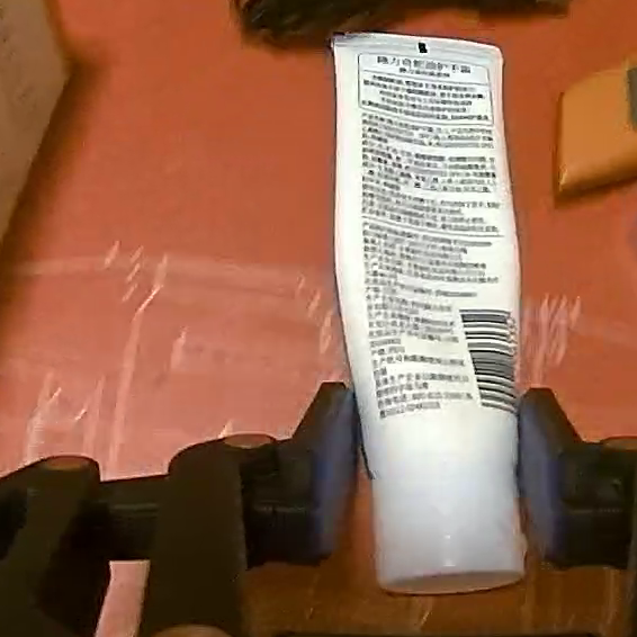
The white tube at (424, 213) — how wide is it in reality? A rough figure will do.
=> 3 cm
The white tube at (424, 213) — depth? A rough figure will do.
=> 17 cm
